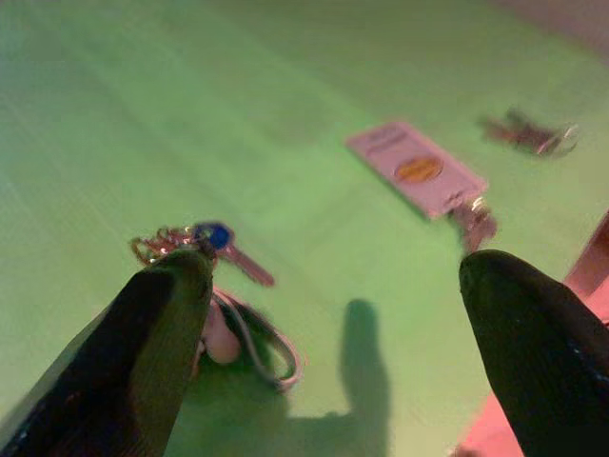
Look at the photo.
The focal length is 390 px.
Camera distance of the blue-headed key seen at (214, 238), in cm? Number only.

19

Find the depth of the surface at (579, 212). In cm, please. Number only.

23

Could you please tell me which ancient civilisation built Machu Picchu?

Machu Picchu was built by the Inca civilisation.

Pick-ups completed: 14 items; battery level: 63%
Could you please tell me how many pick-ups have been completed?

14 items have been picked up so far.

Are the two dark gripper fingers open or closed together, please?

The gripper fingers are open, with a wide gap between them.

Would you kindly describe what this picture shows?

Two dark gripper fingers reach over a green surface holding a bunch of keys with a blue-headed key and a looped cord, a pale rectangular tag with an orange oval, and a blurry small metallic item farther back.

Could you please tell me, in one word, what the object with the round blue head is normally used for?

Unlocking

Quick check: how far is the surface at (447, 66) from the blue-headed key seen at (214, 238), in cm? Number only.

25

